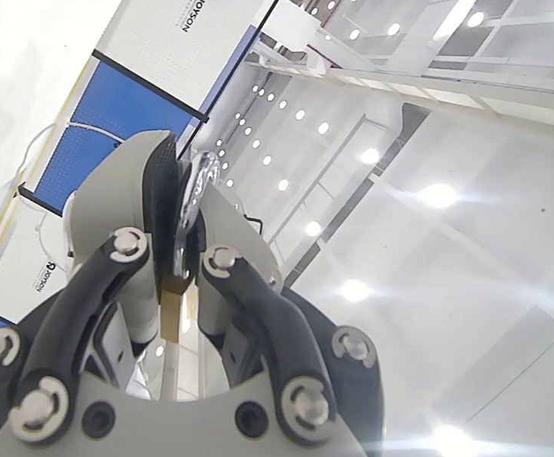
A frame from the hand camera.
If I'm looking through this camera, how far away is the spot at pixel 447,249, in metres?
It's about 6.30 meters away.
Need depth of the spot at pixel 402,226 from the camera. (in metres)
The camera is 6.83 meters from the spot at pixel 402,226.
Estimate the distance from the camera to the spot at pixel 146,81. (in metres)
Estimated at 2.82 meters.
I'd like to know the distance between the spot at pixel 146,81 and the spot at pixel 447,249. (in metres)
Best guess: 5.23 meters.
